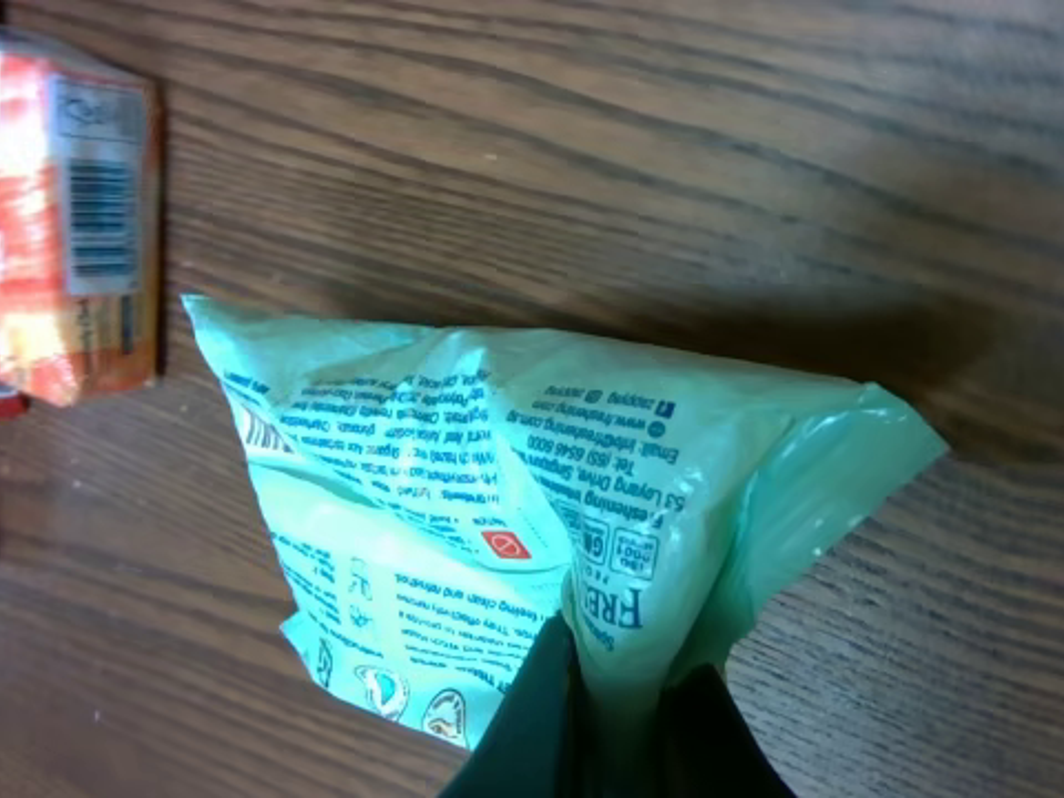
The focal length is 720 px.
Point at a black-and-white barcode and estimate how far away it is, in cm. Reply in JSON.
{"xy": [98, 178], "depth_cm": 15.3}
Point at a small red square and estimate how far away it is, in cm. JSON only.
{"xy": [508, 546], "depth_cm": 10.4}
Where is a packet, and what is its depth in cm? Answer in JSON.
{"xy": [45, 136], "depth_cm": 14.3}
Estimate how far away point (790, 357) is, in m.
0.12
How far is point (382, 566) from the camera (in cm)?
12.0
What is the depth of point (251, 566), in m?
0.19
